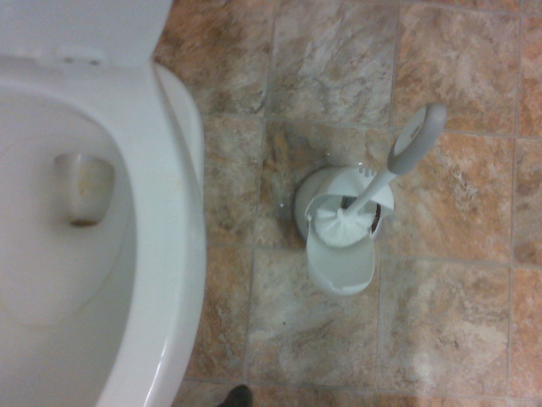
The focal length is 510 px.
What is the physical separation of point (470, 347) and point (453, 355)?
0.093ft

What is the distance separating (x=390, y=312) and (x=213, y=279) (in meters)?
0.26

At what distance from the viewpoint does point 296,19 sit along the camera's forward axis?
0.80 meters

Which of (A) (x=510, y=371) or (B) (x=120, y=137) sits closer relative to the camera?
(B) (x=120, y=137)

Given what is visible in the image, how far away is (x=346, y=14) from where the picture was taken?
818 mm

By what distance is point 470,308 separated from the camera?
76.2 cm

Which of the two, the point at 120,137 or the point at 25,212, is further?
the point at 25,212

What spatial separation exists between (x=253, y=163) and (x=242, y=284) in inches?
7.18

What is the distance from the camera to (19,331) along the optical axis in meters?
0.56

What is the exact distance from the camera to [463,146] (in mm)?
793

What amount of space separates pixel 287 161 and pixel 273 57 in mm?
166

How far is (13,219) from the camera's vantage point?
637mm

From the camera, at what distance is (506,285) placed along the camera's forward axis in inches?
30.47

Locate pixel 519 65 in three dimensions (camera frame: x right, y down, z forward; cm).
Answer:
(39.2, -20.7, 82.0)

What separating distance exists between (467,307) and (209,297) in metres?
0.38

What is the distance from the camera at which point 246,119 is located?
0.79 meters

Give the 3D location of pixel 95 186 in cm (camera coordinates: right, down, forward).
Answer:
(-24.0, -1.5, 70.4)

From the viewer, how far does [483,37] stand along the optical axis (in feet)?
2.70

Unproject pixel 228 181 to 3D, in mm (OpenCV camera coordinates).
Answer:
(-66, -24, 775)

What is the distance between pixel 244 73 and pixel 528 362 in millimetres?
604

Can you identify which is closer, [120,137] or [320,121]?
[120,137]
